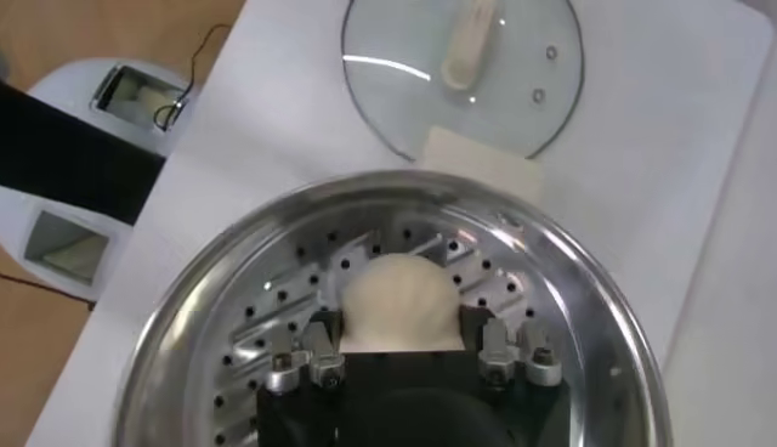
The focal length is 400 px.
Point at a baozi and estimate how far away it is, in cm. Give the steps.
Position in the image: (400, 299)
Opposite edges: (343, 304), (461, 301)
Size in the image = √((461 − 343)² + (304 − 301)²) = 118 px
Physical size ≈ 6.9 cm
Distance = focal length × physical size / size in the image = 400 × 6.9 / 118 = 23.4 cm
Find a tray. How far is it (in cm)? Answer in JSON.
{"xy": [249, 350], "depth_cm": 28.3}
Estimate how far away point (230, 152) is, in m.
0.44
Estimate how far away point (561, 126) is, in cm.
46.7
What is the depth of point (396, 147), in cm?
45.0
